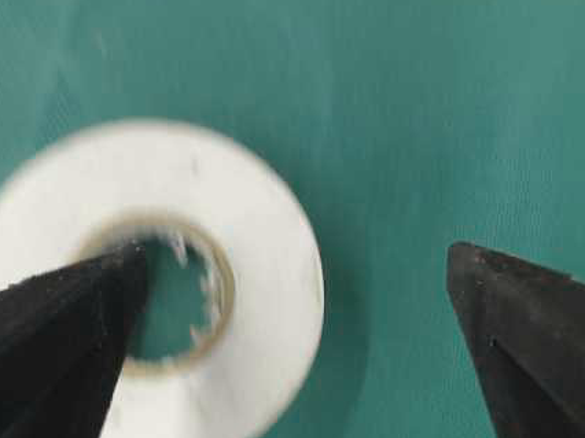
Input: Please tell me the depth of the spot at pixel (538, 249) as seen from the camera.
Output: 22.1 cm.
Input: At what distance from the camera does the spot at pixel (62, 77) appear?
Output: 21.8 cm.
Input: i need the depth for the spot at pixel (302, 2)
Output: 22.8 cm.
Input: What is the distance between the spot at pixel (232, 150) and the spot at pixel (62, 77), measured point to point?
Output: 5.1 cm.
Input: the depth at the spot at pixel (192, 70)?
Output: 22.1 cm.
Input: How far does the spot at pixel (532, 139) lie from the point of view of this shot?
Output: 22.6 cm.
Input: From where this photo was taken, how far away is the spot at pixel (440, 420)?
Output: 21.0 cm.
